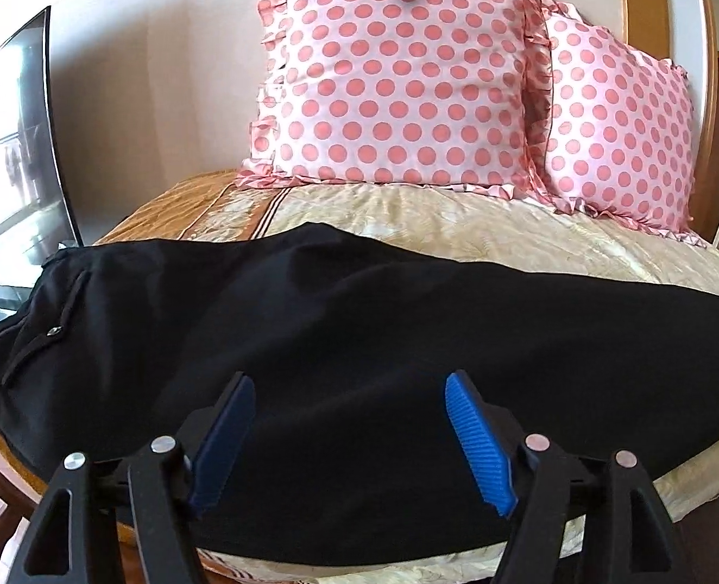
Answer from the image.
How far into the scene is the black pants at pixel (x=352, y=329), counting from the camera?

22.2 centimeters

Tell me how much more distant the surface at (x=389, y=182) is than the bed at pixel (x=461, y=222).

10.7 centimeters

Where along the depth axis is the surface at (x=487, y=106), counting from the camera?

44.2 centimeters

